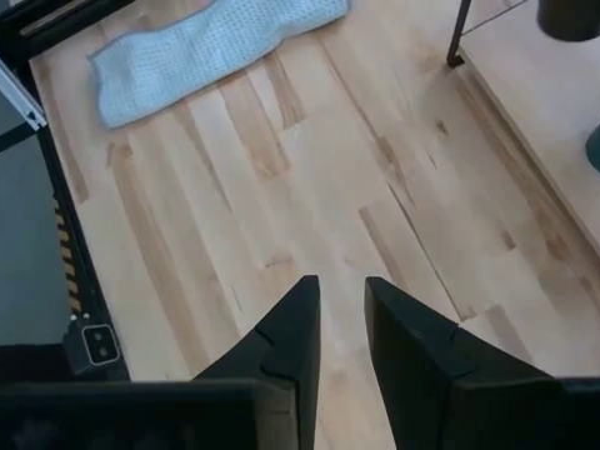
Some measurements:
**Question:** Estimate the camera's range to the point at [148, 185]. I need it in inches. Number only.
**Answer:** 20.3

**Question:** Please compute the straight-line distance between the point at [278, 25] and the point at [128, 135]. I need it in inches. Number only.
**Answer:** 9.3

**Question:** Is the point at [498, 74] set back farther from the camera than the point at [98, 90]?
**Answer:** nope

